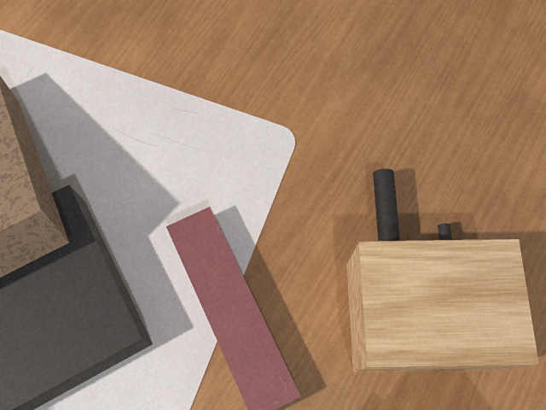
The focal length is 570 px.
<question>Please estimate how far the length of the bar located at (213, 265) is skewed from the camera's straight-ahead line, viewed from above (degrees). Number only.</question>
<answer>26</answer>
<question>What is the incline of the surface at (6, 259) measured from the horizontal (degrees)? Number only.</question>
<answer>71</answer>
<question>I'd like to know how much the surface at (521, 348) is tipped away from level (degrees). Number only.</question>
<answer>0</answer>
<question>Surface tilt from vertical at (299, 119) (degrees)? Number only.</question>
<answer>90</answer>
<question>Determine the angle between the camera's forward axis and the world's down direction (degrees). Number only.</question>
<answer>19</answer>
